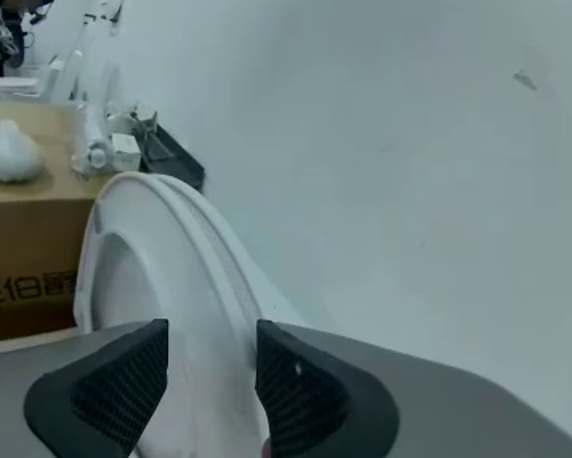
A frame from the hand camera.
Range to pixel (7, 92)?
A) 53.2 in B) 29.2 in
B) 29.2 in

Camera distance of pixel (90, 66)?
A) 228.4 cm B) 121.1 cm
B) 121.1 cm

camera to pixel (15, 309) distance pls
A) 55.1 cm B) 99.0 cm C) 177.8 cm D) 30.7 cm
D) 30.7 cm

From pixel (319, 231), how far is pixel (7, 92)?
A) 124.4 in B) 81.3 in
B) 81.3 in

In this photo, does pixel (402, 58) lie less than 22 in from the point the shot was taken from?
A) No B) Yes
B) Yes

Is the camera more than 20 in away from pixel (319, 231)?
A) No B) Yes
A) No

